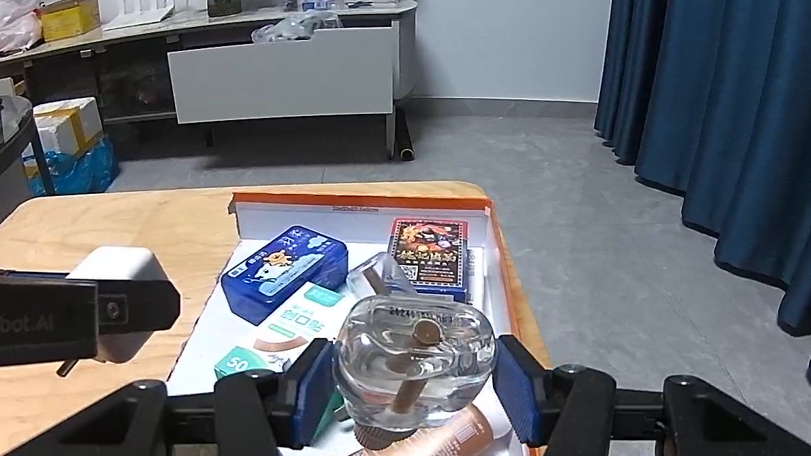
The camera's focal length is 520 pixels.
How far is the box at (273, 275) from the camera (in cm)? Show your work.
True size ≈ 9.7 cm
Edges: (226, 297), (343, 244)
Size in the image = √((343 − 226)² + (297 − 244)²) = 128 px
Distance from the camera = focal length × true size / size in the image = 520 × 9.7 / 128 = 39.4 cm
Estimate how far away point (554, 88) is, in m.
1.76
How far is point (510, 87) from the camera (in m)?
1.77
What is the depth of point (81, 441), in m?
0.07
